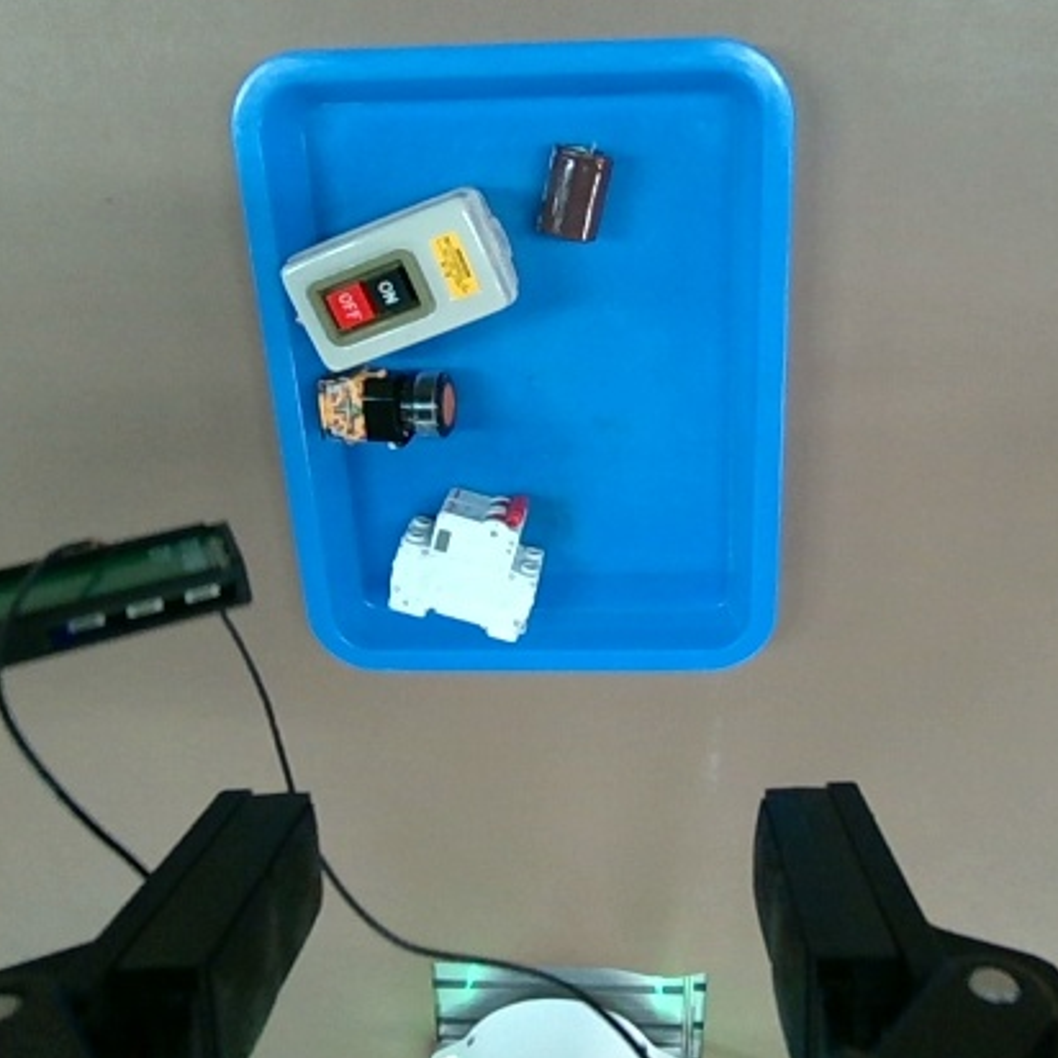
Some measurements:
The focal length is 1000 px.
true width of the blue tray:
26 centimeters
